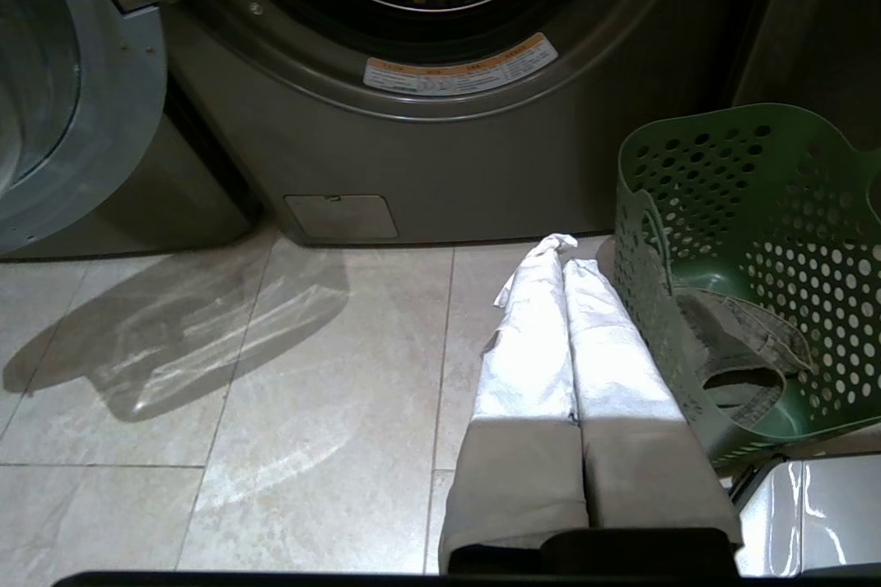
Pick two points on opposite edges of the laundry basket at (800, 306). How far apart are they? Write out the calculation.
Physical size: about 43.1 cm
Edges: (750, 105), (833, 434)
Size in the image = sqrt((833 - 750)^2 + (434 - 105)^2) = 339 px
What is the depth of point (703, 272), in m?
0.869
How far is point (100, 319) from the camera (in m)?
0.896
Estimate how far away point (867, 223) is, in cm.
59.2
